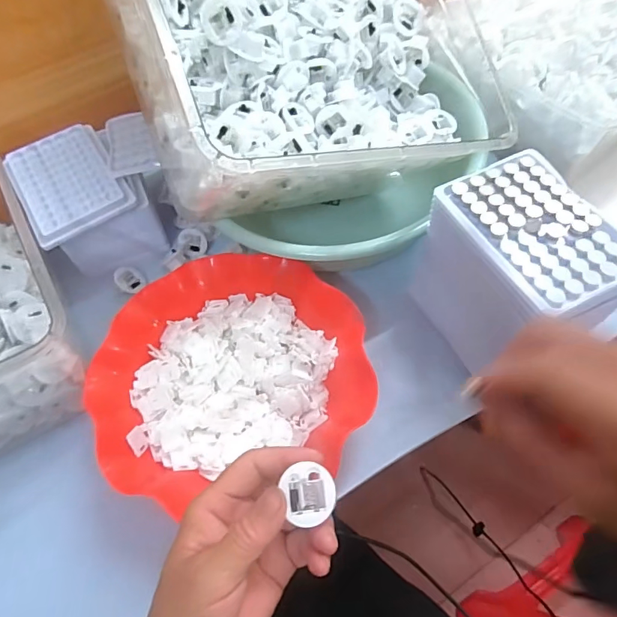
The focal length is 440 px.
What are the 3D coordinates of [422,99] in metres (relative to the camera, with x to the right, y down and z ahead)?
(0.116, -0.211, 0.441)

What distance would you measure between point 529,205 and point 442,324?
130 mm

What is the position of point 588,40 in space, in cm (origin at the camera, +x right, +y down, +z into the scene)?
(30.8, -29.5, 47.9)

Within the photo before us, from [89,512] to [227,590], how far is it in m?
0.221

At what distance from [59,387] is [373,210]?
1.210 ft

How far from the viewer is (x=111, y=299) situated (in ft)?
1.572

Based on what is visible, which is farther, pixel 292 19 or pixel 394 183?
pixel 394 183

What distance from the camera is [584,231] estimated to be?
1.017 feet

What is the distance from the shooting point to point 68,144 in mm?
453

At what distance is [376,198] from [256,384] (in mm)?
260

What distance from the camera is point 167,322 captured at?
1.347 ft

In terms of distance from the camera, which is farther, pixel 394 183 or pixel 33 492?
pixel 394 183

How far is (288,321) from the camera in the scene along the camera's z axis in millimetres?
409

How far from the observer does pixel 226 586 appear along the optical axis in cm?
21.7

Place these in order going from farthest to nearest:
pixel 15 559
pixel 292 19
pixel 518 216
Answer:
1. pixel 292 19
2. pixel 15 559
3. pixel 518 216

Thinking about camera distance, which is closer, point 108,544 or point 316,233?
point 108,544

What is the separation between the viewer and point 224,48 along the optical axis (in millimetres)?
360

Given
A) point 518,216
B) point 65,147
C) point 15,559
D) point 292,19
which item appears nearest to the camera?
point 518,216

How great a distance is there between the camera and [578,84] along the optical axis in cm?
46.7

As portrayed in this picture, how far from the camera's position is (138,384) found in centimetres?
37.4

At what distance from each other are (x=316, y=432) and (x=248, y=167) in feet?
0.724

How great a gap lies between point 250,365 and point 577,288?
0.261 m

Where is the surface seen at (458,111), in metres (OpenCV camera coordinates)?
(0.149, -0.195, 0.434)
